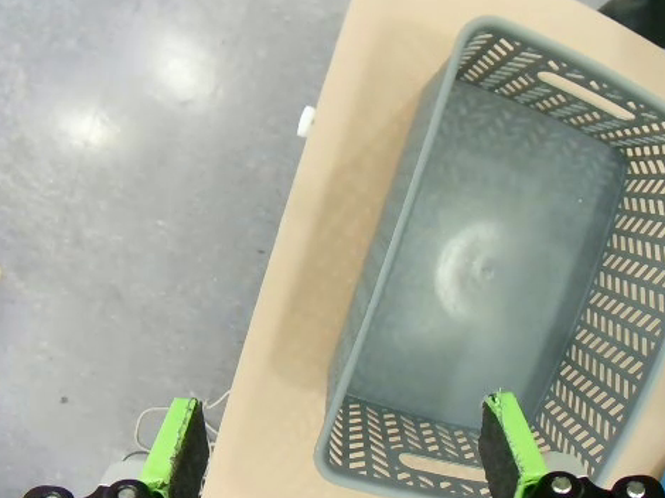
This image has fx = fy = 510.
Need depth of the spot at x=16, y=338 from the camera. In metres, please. Close to 1.289 metres.
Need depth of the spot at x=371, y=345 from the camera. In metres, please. Close to 0.422 metres.
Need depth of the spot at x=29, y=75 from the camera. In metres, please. Close to 1.206 metres.
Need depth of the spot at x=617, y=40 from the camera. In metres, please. Close to 0.394 metres.
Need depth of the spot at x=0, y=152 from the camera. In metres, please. Close to 1.229 metres.
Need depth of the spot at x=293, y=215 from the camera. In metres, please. Close to 0.408 metres.
